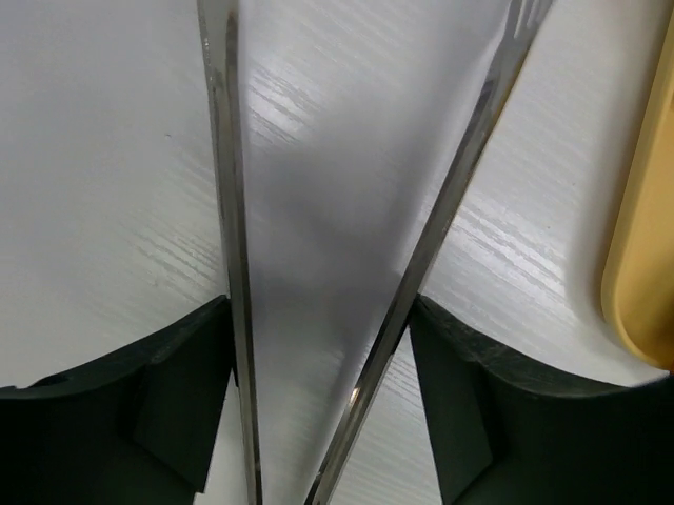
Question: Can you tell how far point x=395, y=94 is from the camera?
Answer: The camera is 0.136 m from point x=395, y=94.

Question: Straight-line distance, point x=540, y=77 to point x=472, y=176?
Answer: Straight line: 0.039 m.

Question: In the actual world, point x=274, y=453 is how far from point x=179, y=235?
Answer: About 0.095 m, straight-line.

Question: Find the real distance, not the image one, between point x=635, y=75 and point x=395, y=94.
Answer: About 0.081 m.

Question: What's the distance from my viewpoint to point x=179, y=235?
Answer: About 0.143 m.

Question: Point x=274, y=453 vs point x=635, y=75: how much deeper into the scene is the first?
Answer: Around 0.030 m, I think.

